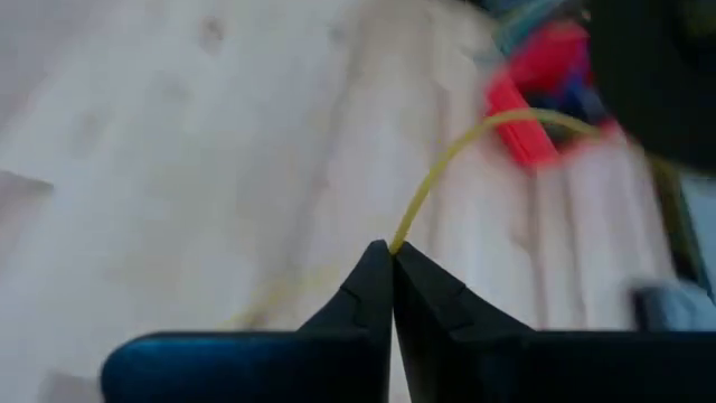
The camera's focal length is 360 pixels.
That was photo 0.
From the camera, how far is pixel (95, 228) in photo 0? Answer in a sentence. Along the camera's viewing axis, pixel (95, 228) in photo 0 is 233 mm out.
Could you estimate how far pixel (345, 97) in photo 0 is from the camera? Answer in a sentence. As far as I can tell, pixel (345, 97) in photo 0 is 349 mm from the camera.
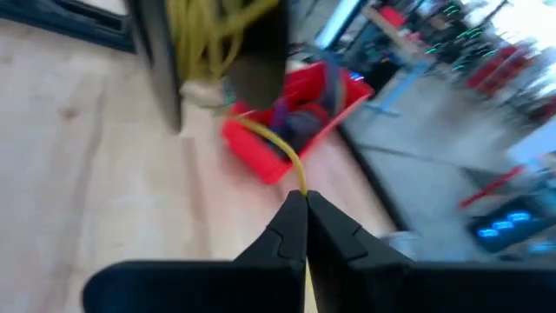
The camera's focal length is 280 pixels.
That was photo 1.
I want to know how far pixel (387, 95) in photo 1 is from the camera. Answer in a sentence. The distance from the camera to pixel (387, 95) in photo 1 is 3410 mm.
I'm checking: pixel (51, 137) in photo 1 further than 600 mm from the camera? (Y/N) N
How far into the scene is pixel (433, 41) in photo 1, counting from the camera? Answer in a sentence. The distance from the camera to pixel (433, 41) in photo 1 is 3452 mm.
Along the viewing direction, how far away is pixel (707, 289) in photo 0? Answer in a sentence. Pixel (707, 289) in photo 0 appears at a camera distance of 396 mm.
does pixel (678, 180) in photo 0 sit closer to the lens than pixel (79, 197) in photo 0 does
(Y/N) N
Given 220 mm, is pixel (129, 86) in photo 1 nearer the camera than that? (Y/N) N
